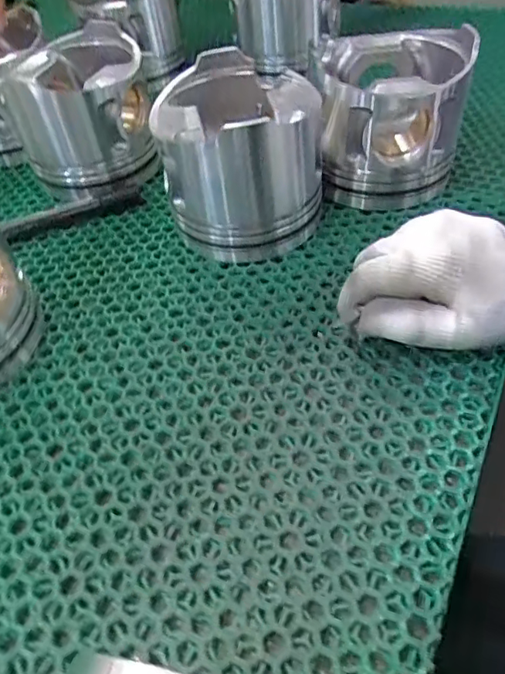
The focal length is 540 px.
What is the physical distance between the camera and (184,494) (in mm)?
270

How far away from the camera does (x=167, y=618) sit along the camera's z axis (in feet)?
0.768

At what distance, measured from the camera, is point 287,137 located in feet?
1.087

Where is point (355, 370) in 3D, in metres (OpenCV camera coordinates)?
(0.059, 0.019, 0.310)

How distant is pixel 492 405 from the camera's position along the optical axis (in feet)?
0.939

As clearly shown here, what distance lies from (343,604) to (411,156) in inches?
11.04

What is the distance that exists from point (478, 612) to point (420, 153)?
309 mm

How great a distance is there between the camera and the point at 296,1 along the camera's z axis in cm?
49.0

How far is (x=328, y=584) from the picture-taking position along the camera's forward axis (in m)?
0.237

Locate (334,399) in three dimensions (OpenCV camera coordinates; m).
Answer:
(0.046, 0.035, 0.300)

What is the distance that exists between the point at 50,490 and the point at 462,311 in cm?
23.1

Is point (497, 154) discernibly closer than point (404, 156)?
No

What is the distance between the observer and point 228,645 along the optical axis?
0.741ft

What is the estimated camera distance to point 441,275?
27.2 cm

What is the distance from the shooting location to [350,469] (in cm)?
27.2

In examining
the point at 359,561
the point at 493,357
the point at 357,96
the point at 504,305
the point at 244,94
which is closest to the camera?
the point at 359,561

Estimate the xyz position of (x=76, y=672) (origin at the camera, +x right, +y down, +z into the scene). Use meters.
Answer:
(-0.073, 0.138, 0.222)

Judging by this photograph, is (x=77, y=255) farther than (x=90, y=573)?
Yes

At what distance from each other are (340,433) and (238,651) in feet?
0.374

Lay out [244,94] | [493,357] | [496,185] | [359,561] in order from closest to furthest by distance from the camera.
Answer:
[359,561] < [493,357] < [244,94] < [496,185]

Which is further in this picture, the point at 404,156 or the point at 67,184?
the point at 67,184

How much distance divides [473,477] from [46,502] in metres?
0.213

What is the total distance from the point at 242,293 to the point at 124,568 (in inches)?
7.12
